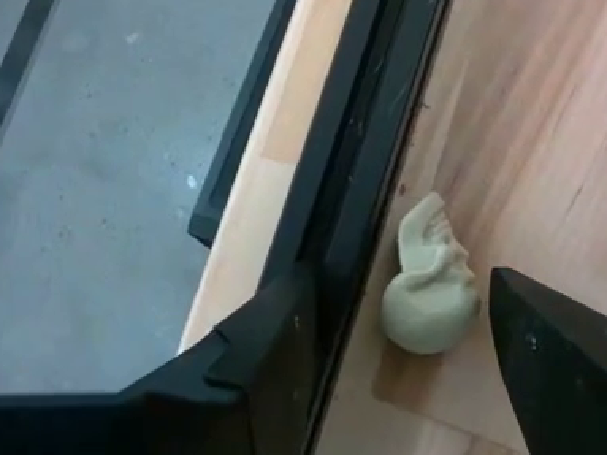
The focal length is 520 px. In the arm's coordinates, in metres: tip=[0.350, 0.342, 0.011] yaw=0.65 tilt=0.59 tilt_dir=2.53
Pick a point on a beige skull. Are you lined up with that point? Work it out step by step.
Beige skull: pixel (428, 295)
Where the gripper would land: (410, 289)
Gap right in the image ≈ 0.004 m
Gap up in the image ≈ -0.002 m
Image right, in the arm's axes = (cos(yaw), sin(yaw)) = (cos(0.65), sin(0.65)) = (0.796, 0.605)
Image up, in the arm's axes = (-sin(yaw), cos(yaw)) = (-0.605, 0.796)
Move = gap right × image right + gap up × image up = 0.004 × (0.796, 0.605) + (-0.002) × (-0.605, 0.796) = (0.004, 0.001) m
Target = tip + move = (0.350, 0.342) + (0.004, 0.001) = (0.354, 0.343) m
Length of the move = √(0.004² + 0.001²) = 0.004 m
Lined up (within 0.02 m)? 0.004 < 0.02, so yes
